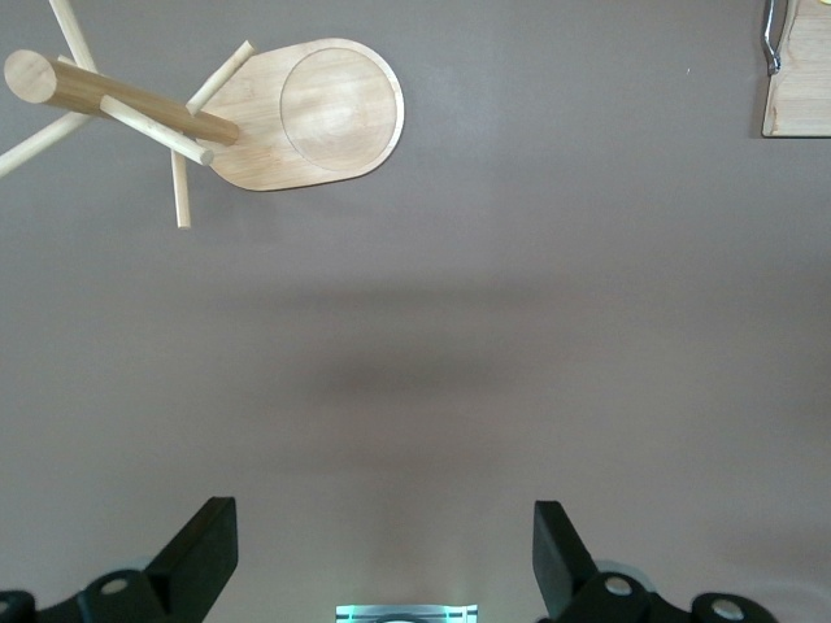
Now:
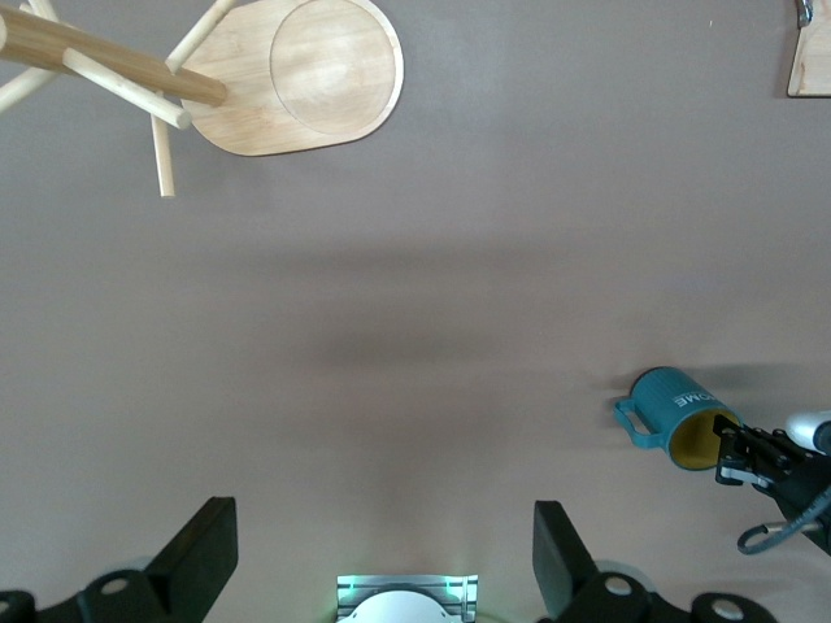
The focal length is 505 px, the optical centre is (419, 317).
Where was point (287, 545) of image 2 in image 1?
[287, 573]
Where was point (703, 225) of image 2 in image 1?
[689, 255]
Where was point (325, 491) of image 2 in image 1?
[325, 517]
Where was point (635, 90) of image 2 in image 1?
[620, 130]
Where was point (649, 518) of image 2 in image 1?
[648, 545]
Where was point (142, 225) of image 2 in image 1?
[155, 255]
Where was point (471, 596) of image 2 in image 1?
out of view
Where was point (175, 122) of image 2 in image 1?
[200, 160]
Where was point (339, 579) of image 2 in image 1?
[338, 609]
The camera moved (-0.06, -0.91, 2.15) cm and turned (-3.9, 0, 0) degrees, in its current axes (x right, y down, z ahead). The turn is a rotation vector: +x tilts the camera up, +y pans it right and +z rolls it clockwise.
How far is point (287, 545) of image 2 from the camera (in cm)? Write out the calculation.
Match in image 1: (287, 573)
Lens distortion: small
Corrected for the turn = (287, 573) rotated by (3.9, 0, 0) degrees = (291, 531)
Parallax in y = 531 - 545 = -14 px
Pixels from centre = 531 - 317 = 214 px
Depth = (focal length * move down - pixels from centre * move ahead) / parallax = (505 * (-0.91) - 214 * 2.15) / (-14) = (-459.55 - 460.1) / (-14) = -919.65 / (-14) = 65.7 cm
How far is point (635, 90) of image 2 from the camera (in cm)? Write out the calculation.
Match in image 1: (620, 130)
Lens distortion: small
Corrected for the turn = (620, 130) rotated by (3.9, 0, 0) degrees = (626, 90)
Parallax in x = 626 - 635 = -9 px, too small to triangulate
Depth: about 49.4 cm
